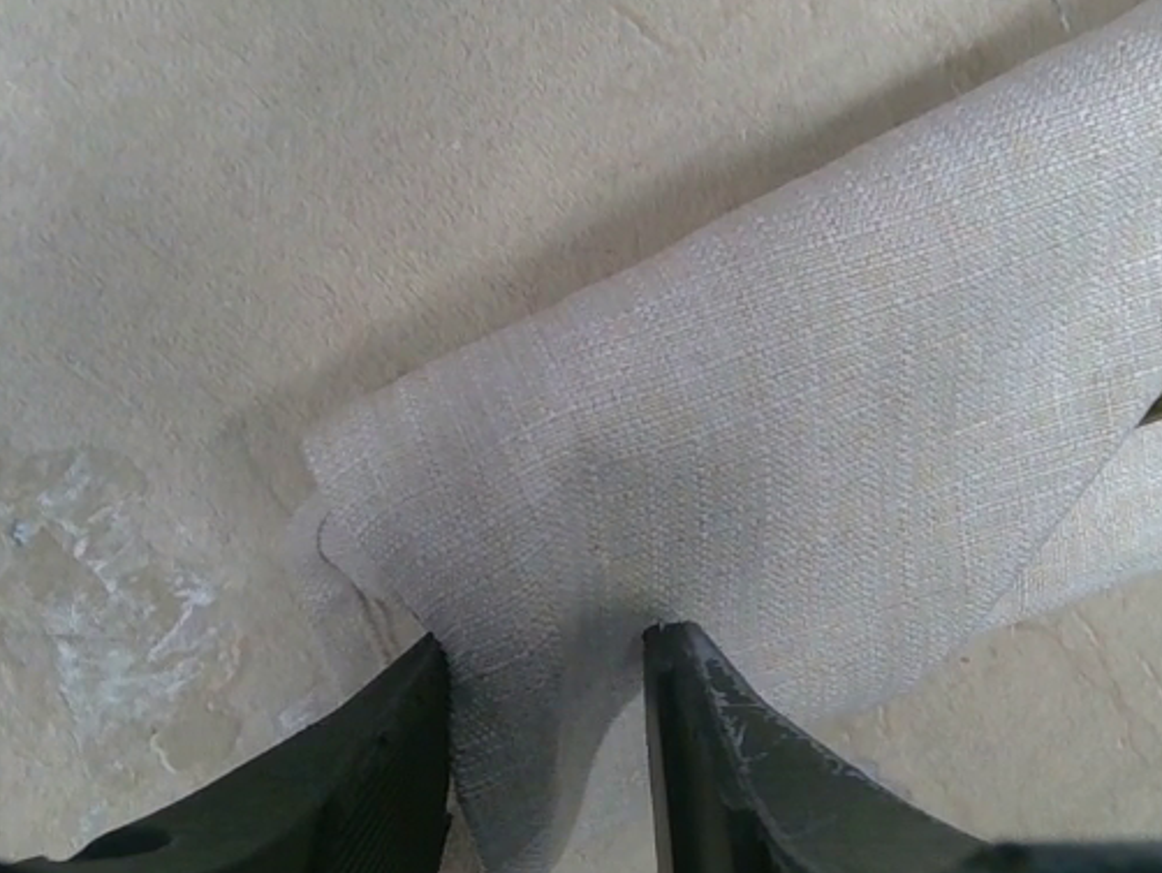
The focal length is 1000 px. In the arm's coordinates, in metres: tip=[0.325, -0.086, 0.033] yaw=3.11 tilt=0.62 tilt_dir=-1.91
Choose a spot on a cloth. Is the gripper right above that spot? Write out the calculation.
Cloth: pixel (797, 445)
Spot straight below the gripper: (566, 645)
Gap right in the image: about 0.033 m
Gap up in the image: about 0.030 m
Image right, in the arm's axes = (cos(yaw), sin(yaw)) = (cos(3.11), sin(3.11)) = (-1.000, 0.032)
Image up, in the arm's axes = (-sin(yaw), cos(yaw)) = (-0.032, -1.000)
Move = gap right * image right + gap up * image up = 0.033 * (-1.000, 0.032) + 0.030 * (-0.032, -1.000) = (-0.034, -0.029) m
Goal = tip + move = (0.325, -0.086) + (-0.034, -0.029) = (0.291, -0.115) m
Distance to move = sqrt((-0.034)^2 + (-0.029)^2) = 0.045 m
Lined up (within 0.02 m)? 0.045 >= 0.02, so no
